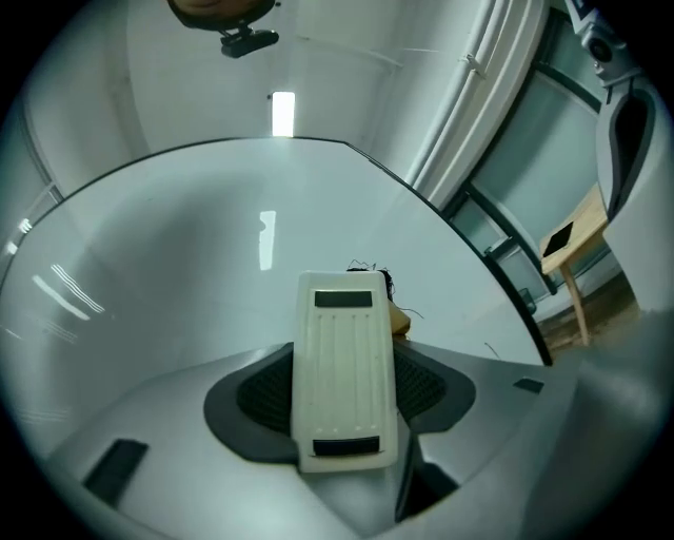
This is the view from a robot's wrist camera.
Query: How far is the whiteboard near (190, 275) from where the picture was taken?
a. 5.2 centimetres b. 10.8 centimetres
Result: b.
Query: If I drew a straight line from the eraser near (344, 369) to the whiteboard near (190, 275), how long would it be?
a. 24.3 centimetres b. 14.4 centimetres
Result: b.
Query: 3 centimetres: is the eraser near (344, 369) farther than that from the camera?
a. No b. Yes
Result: b.
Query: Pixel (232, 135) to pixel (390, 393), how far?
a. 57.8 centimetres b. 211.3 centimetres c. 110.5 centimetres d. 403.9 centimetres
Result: b.
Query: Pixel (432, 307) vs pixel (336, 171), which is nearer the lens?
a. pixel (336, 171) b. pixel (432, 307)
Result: b.
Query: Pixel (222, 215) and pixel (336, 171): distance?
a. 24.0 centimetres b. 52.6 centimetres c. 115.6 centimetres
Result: a.
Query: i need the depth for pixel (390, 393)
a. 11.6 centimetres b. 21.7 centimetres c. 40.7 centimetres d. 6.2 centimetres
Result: d.
